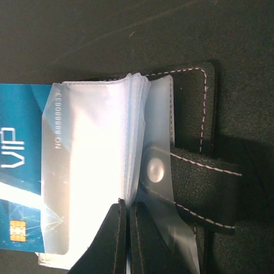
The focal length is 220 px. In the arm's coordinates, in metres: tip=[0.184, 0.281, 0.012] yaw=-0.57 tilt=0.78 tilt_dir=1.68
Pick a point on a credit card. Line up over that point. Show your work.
Credit card: pixel (4, 165)
Where the gripper would land: (137, 212)
Offset right in the image ≈ -0.060 m
Offset up in the image ≈ 0.021 m
Image right, in the arm's axes = (cos(yaw), sin(yaw)) = (cos(-0.57), sin(-0.57)) = (0.842, -0.540)
Image up, in the arm's axes = (-sin(yaw), cos(yaw)) = (0.540, 0.842)
Move = offset right · image right + offset up · image up = -0.060 · (0.842, -0.540) + 0.021 · (0.540, 0.842) = (-0.039, 0.050) m
Goal = tip + move = (0.184, 0.281) + (-0.039, 0.050) = (0.145, 0.331) m
Length of the move = √((-0.039)² + 0.050²) = 0.063 m
Already lined up (within 0.02 m)? 0.063 ≥ 0.02, so no
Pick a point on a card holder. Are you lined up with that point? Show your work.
Card holder: pixel (96, 142)
Where the gripper would land: (137, 212)
Offset right in the image ≈ -0.012 m
Offset up in the image ≈ 0.032 m
Image right, in the arm's axes = (cos(yaw), sin(yaw)) = (cos(-0.57), sin(-0.57)) = (0.842, -0.540)
Image up, in the arm's axes = (-sin(yaw), cos(yaw)) = (0.540, 0.842)
Move = offset right · image right + offset up · image up = -0.012 · (0.842, -0.540) + 0.032 · (0.540, 0.842) = (0.007, 0.033) m
Goal = tip + move = (0.184, 0.281) + (0.007, 0.033) = (0.191, 0.314) m
Length of the move = √(0.007² + 0.033²) = 0.034 m
Lined up (within 0.02 m)? 0.034 ≥ 0.02, so no
